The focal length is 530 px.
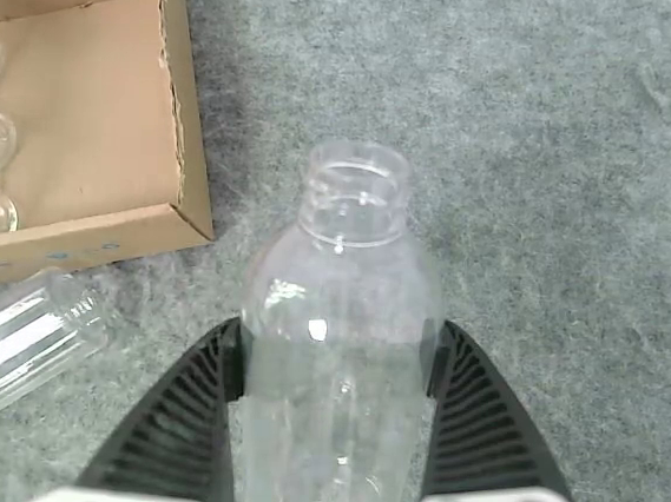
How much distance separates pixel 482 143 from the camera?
24.8 cm

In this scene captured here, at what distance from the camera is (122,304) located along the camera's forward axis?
25.7 centimetres

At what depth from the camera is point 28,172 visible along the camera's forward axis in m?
0.270

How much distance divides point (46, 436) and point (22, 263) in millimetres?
81

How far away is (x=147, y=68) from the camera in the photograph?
0.276 meters

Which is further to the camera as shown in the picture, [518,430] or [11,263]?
[11,263]

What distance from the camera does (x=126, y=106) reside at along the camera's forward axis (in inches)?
10.71

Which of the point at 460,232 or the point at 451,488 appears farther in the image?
the point at 460,232

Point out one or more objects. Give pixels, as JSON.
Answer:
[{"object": "clear plastic bottle", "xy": [336, 263]}]

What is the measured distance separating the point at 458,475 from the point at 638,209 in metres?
0.194

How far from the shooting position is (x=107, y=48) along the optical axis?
0.921ft

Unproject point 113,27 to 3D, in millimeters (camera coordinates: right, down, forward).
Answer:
(-116, -117, 284)

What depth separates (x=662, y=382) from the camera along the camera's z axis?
219mm

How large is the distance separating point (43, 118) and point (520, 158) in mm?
237

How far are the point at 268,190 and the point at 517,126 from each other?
122mm

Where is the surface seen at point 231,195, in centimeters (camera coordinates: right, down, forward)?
(-5.0, -2.7, 25.8)

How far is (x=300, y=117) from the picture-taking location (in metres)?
0.262
